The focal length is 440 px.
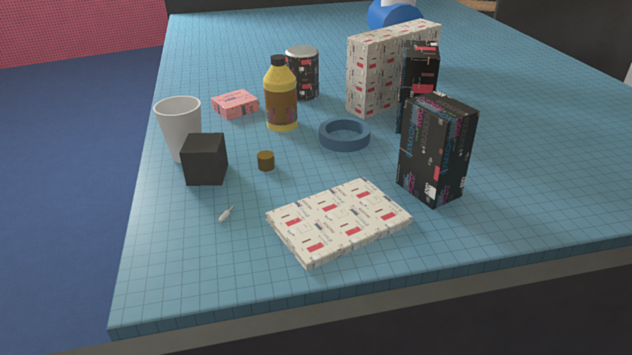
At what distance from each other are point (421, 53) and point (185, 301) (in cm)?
58.3

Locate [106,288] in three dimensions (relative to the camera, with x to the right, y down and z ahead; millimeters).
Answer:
(-751, 398, 1587)

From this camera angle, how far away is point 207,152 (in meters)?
0.71

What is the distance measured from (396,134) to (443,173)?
0.24 m

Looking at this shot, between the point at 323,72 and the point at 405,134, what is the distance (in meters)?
0.54

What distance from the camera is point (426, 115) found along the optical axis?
0.63 m

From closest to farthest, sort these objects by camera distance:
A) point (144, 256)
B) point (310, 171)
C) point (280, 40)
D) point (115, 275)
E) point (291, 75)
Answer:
point (144, 256)
point (310, 171)
point (291, 75)
point (280, 40)
point (115, 275)

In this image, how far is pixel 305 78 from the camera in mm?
982

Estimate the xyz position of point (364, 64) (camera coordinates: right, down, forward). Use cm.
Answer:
(9.5, -22.3, 87.4)

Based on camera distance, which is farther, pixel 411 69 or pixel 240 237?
pixel 411 69

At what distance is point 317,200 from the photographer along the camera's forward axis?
689 mm

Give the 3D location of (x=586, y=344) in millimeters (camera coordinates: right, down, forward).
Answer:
(291, 179, 476)

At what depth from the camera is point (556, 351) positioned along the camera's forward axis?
1.546 ft

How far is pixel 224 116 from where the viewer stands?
0.95 metres

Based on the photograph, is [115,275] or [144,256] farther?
[115,275]

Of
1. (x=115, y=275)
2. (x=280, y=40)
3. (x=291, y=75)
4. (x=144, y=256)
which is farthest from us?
(x=115, y=275)

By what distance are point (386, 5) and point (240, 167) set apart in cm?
57.8

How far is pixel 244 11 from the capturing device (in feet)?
5.54

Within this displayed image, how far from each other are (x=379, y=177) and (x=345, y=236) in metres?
0.18

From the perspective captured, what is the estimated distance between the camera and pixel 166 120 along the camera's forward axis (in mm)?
748

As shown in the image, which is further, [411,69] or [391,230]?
[411,69]

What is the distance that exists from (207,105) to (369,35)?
1.290ft

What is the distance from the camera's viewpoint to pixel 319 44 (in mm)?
1351
